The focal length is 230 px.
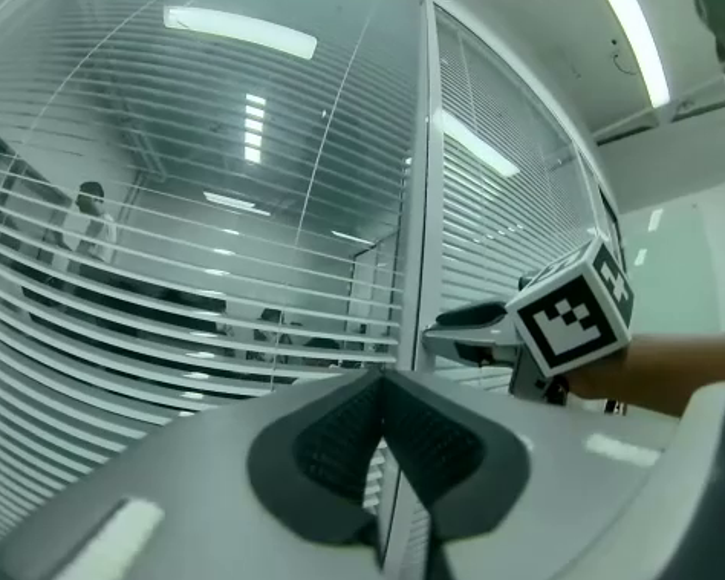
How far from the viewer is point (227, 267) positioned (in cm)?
23.8

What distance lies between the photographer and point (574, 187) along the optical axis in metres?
0.693

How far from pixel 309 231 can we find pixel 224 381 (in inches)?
7.66

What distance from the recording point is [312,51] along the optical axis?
0.946 feet

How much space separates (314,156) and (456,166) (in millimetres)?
281

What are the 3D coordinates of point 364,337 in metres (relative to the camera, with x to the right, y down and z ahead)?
(0.002, 0.059, 0.288)

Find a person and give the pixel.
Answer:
(87, 216)

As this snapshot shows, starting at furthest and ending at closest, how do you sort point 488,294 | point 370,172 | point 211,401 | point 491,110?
point 491,110, point 488,294, point 370,172, point 211,401

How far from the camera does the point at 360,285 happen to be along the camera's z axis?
0.980 feet

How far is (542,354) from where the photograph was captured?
0.131m

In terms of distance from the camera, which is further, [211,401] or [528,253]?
[528,253]

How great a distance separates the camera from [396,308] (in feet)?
1.005

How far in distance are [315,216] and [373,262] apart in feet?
0.319

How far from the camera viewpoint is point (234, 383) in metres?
0.228

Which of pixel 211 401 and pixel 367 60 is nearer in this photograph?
pixel 211 401

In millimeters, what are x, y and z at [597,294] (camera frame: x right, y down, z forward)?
(136, 7, 97)

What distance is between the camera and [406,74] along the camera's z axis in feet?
1.214

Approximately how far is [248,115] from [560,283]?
0.391 metres
